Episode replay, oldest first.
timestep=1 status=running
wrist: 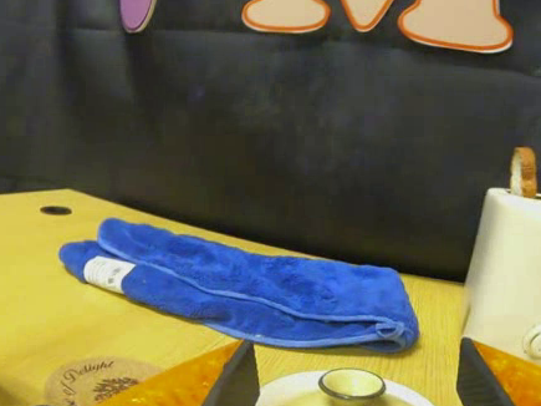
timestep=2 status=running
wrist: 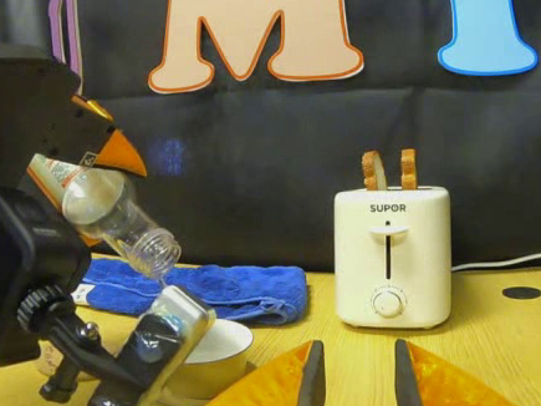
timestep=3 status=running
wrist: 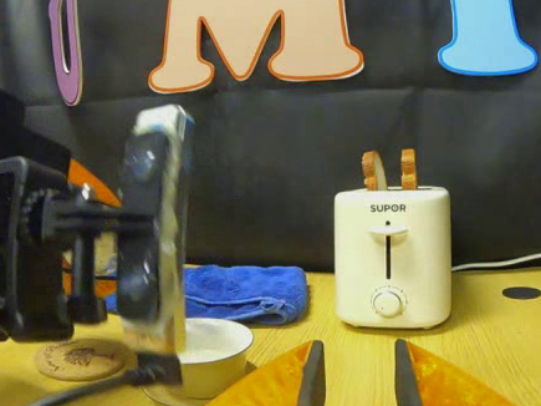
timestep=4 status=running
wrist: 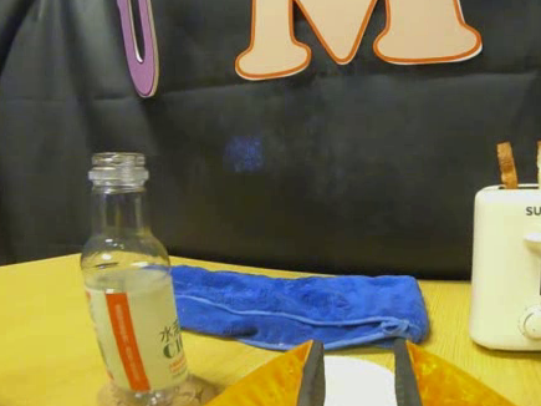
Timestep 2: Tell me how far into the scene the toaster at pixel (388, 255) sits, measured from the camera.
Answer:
388 millimeters
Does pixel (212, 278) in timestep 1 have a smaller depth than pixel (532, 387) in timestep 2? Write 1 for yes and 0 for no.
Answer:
0
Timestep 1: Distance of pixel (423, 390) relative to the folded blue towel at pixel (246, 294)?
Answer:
193 millimeters
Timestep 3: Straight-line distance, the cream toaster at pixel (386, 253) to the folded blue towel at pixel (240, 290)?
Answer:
208 millimeters
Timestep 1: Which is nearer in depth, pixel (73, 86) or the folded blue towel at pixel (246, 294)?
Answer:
the folded blue towel at pixel (246, 294)
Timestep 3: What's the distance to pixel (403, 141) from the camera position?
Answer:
591 millimeters
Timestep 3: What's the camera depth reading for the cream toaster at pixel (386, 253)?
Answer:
389 millimeters
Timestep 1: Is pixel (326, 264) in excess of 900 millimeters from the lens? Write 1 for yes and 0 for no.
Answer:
0
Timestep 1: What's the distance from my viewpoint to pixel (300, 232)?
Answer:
601 millimeters
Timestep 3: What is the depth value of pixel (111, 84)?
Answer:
714 millimeters
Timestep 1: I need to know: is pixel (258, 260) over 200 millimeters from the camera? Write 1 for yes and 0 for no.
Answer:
1
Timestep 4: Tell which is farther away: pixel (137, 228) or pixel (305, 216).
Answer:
pixel (305, 216)
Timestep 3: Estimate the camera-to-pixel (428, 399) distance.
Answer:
94 millimeters
